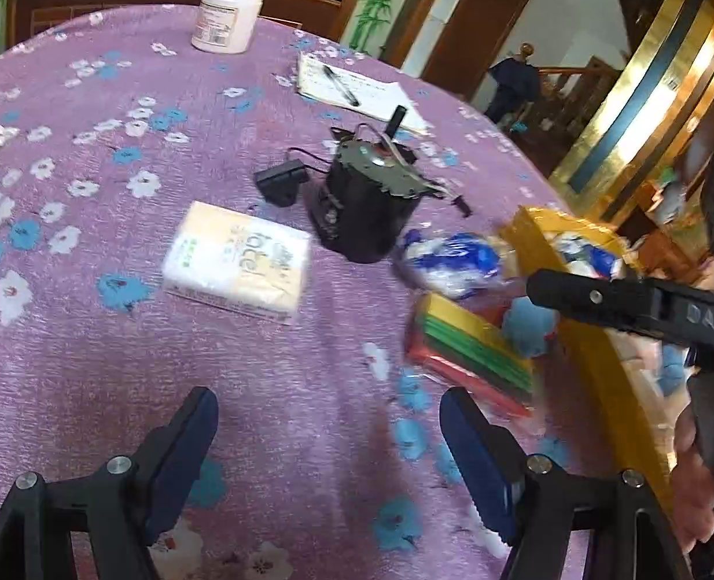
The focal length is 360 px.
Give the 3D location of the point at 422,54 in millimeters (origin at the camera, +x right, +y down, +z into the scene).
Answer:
(943, -3184, 4015)

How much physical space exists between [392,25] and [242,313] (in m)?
1.414

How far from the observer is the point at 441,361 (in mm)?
169

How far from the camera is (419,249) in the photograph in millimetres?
212

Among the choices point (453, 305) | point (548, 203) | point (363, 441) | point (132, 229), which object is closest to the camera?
point (363, 441)

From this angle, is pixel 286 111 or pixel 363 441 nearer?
pixel 363 441

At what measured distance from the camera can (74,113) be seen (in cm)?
20.3

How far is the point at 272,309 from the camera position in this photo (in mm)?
154

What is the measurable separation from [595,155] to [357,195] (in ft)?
7.543

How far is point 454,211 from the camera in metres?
0.310

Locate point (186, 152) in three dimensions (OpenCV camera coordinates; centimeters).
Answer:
(-12.0, -9.9, 21.9)

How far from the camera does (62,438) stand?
8.9 centimetres

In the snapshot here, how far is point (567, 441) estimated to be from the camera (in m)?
0.189

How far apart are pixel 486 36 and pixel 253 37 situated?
16.556 ft

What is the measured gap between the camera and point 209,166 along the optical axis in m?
0.218

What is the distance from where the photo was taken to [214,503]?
10.3 centimetres

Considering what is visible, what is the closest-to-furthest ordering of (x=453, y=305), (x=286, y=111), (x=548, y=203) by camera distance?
(x=453, y=305) → (x=286, y=111) → (x=548, y=203)

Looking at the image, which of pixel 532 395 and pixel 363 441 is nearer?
pixel 363 441

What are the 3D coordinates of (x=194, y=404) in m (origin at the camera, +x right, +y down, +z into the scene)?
(-0.050, 0.035, 0.097)

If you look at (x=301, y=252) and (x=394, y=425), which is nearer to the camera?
(x=394, y=425)

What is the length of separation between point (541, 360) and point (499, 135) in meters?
0.570

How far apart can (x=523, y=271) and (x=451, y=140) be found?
0.264 m

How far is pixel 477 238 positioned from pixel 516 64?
318.5 cm
